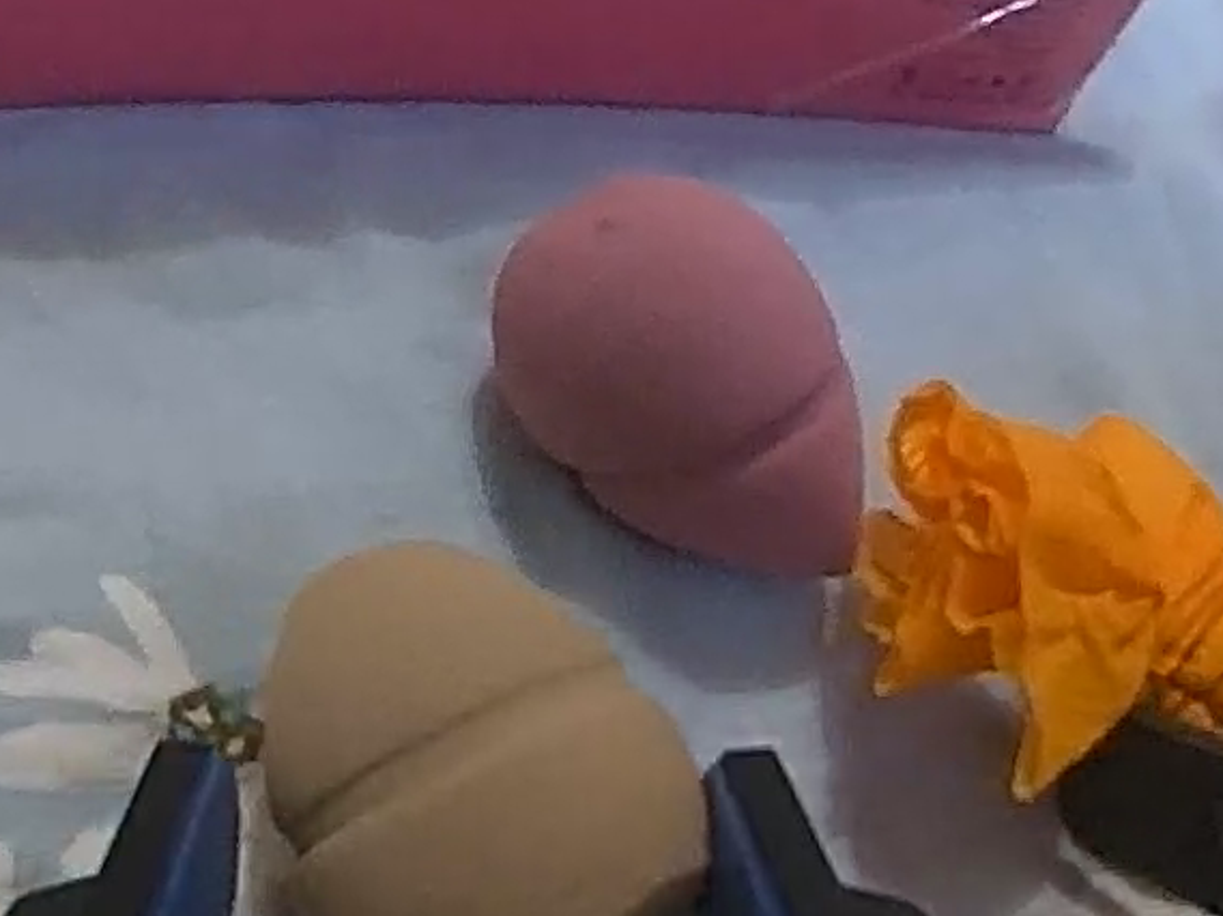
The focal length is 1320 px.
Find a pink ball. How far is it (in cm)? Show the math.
Pixel: (671, 355)
Edges: (678, 179), (678, 547)
Apparent span = 547 - 179 = 368 px
Real span ≈ 4.3 cm
Depth = focal length * real span / apparent span = 1320 * 4.3 / 368 = 15.4 cm
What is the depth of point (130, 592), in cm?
14.0
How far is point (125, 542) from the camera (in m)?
0.143
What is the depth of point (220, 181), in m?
0.177
